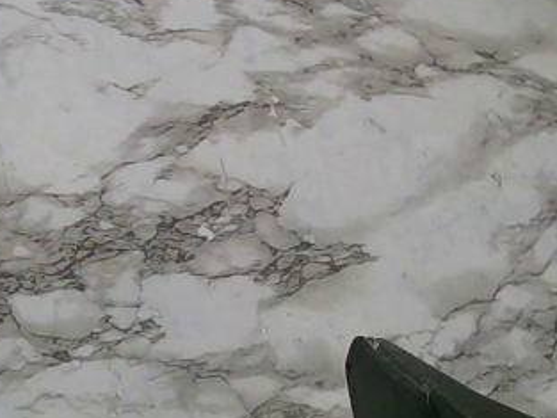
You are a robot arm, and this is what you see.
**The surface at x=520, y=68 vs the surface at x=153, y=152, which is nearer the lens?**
The surface at x=153, y=152

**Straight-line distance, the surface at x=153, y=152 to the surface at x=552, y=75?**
0.281 m

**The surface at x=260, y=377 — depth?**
0.318 m

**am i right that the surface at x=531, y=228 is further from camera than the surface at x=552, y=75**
Nope

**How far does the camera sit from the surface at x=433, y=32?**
0.466 m

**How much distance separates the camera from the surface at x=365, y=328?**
0.350 m

